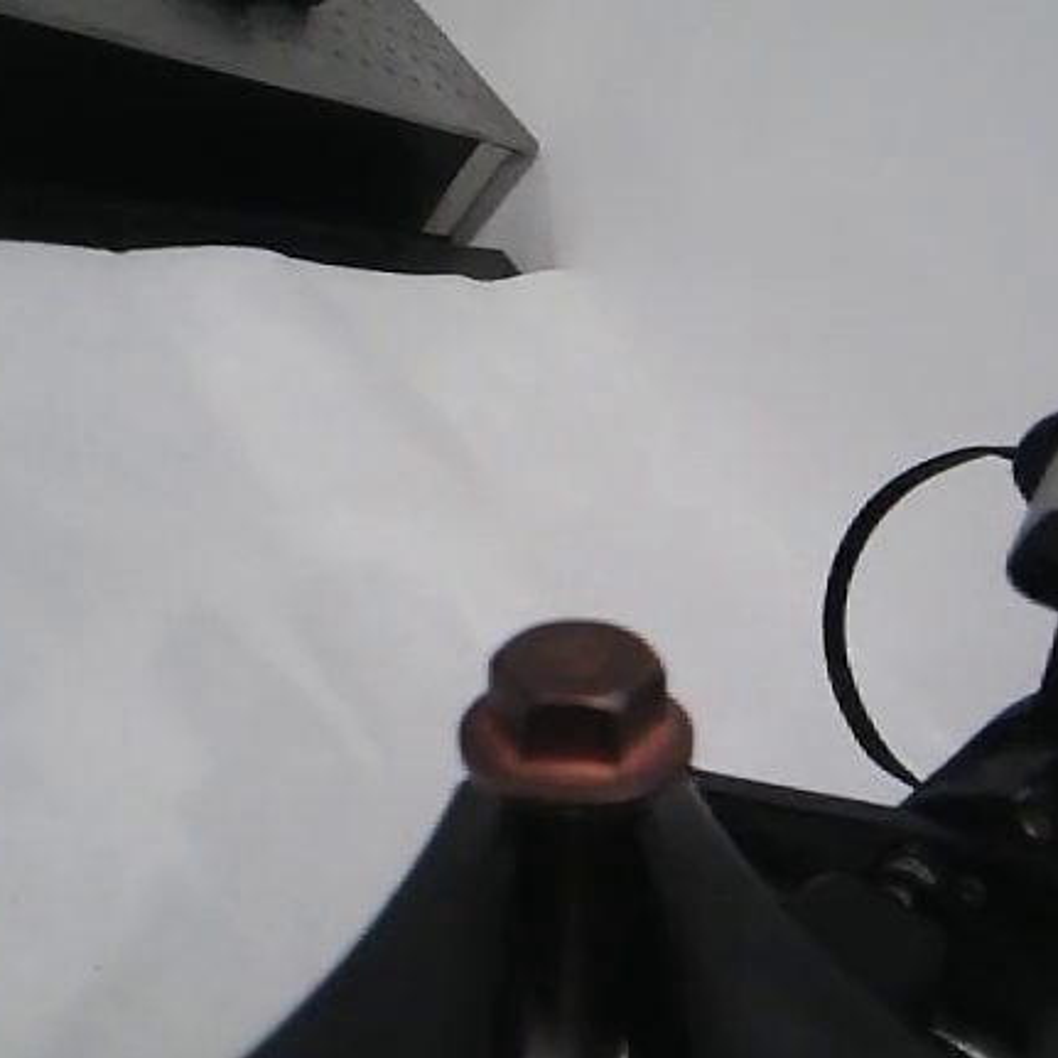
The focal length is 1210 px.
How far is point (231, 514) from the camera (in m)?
0.437
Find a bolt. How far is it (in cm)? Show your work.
Pixel: (580, 722)
Edge pixels: (467, 713), (683, 713)
Size in pixels = 683 − 467 = 216 px
Real size ≈ 1.8 cm
Distance = focal length × real size ÷ size in pixels = 1210 × 1.8 ÷ 216 = 10.1 cm
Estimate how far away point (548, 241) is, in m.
0.814
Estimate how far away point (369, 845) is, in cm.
37.5
